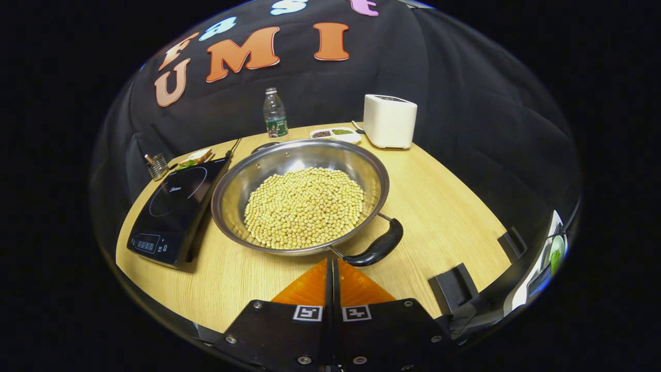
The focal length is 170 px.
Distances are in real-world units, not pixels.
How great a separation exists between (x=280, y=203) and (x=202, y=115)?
74.3 cm

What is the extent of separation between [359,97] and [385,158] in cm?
49.5

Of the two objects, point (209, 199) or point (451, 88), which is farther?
point (451, 88)

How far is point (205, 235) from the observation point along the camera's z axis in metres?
0.22

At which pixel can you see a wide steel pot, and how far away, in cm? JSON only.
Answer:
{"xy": [299, 199], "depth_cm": 26.5}

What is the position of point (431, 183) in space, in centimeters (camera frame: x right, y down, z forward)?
(22.5, -1.7, 32.2)

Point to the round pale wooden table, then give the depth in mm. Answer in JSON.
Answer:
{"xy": [454, 206], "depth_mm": 256}

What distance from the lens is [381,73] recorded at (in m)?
0.59

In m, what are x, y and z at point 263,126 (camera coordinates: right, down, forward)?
(-0.322, -0.340, 0.690)

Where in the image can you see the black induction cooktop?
(173, 204)

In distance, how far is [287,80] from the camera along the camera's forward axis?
57.0cm

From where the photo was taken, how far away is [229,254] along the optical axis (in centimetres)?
19.5

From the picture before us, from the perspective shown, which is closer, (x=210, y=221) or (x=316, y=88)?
(x=210, y=221)

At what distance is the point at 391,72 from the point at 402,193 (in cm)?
74.8

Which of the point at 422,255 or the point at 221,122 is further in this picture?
the point at 221,122

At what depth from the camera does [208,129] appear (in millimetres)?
598

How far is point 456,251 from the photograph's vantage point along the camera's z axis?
18.1 centimetres

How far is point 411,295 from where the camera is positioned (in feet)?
0.46

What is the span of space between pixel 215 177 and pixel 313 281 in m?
0.31

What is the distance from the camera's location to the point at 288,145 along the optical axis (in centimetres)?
31.5
